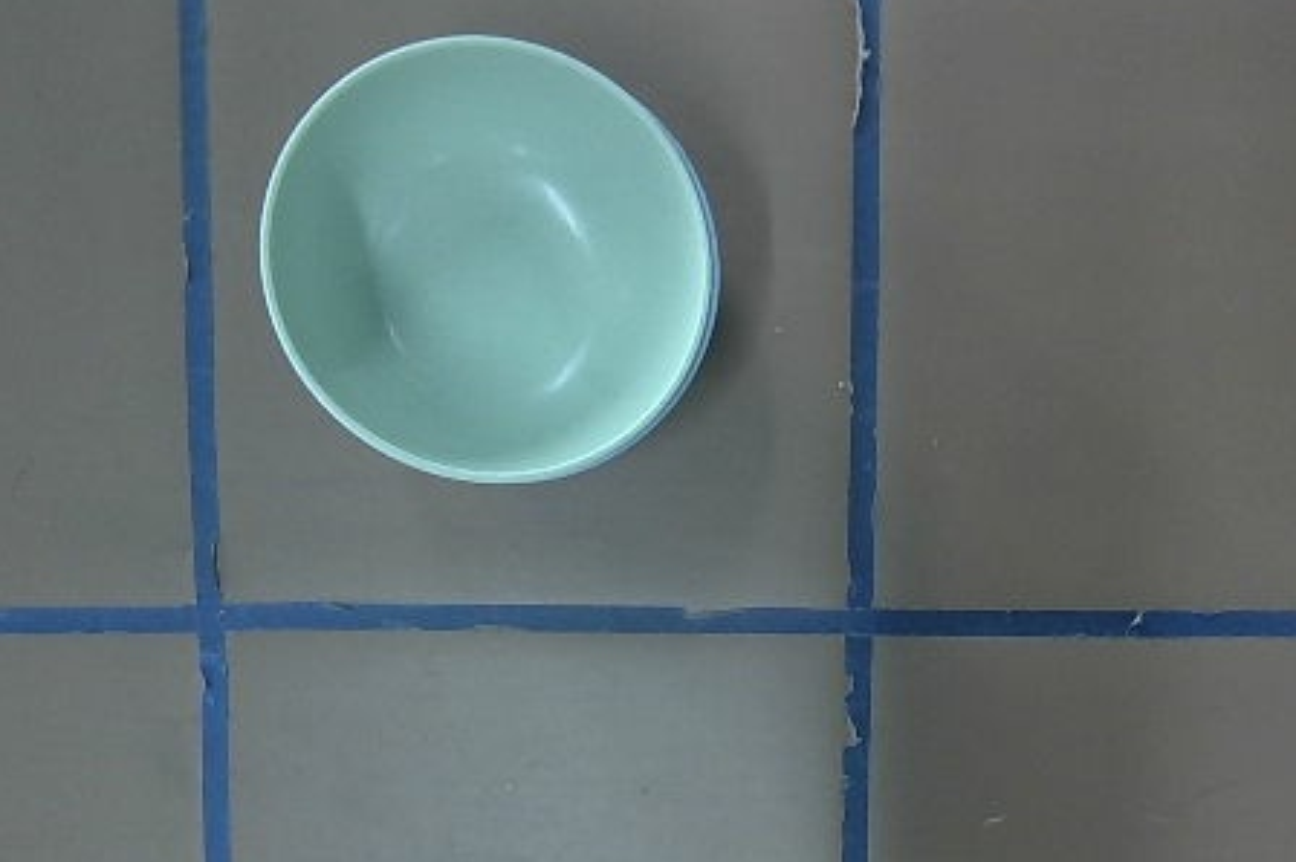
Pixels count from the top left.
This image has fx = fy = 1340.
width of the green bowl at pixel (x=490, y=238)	14 cm
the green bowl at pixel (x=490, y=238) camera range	47 cm
